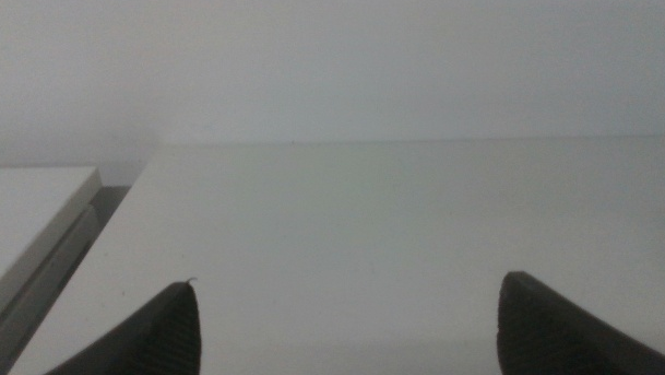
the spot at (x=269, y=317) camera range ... 36.1 centimeters
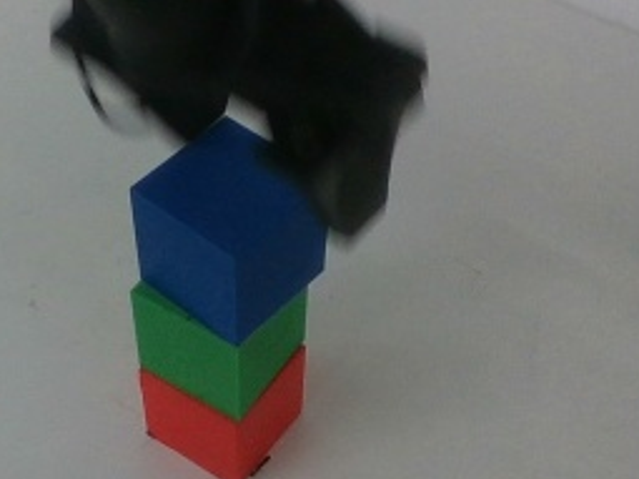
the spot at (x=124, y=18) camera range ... 29.0 centimeters
